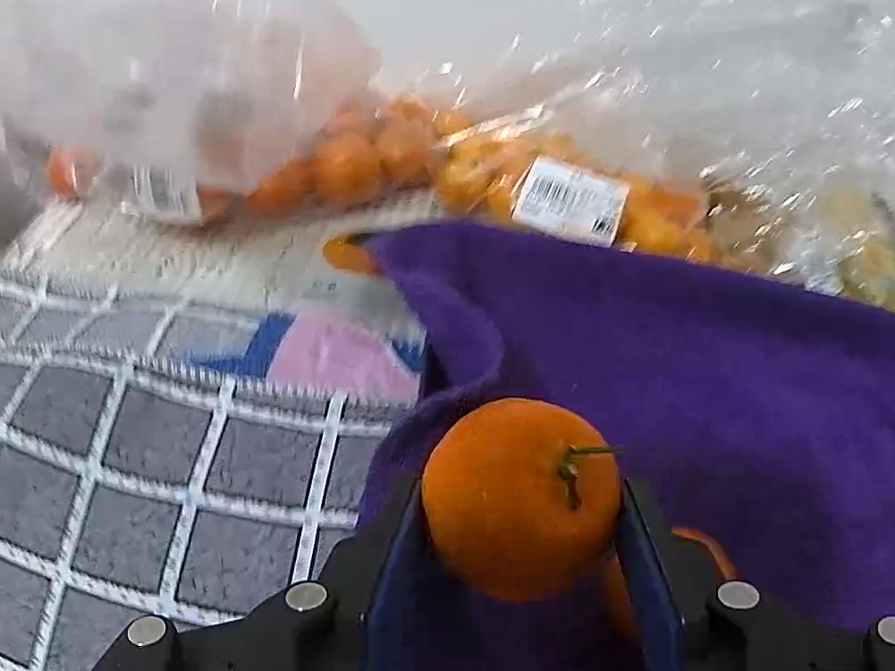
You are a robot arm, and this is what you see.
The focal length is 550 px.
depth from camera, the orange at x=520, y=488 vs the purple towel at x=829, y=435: closer
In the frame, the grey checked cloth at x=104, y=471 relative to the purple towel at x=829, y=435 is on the left.
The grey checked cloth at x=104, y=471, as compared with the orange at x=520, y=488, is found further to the left in the image.
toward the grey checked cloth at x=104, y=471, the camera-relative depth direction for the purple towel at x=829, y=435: closer
